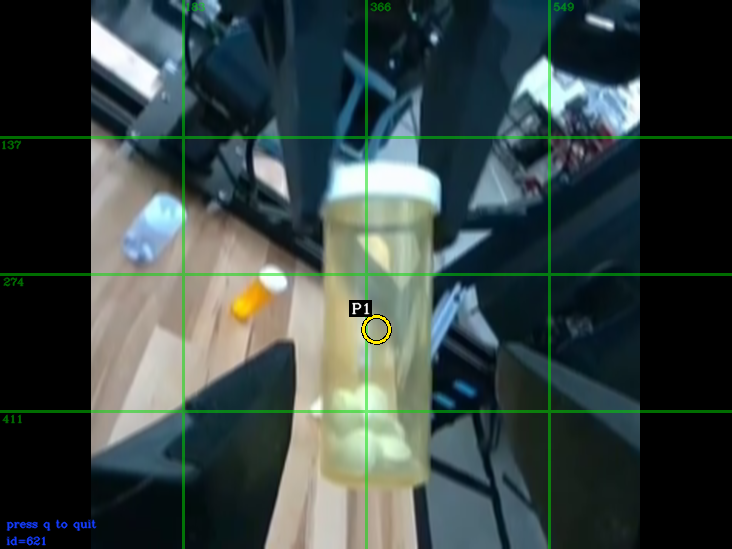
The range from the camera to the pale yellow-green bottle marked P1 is 0.099m.
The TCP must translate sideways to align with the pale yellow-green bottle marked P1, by 0.007m to the left.
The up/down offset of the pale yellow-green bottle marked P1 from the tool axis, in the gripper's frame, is 0.013m up.
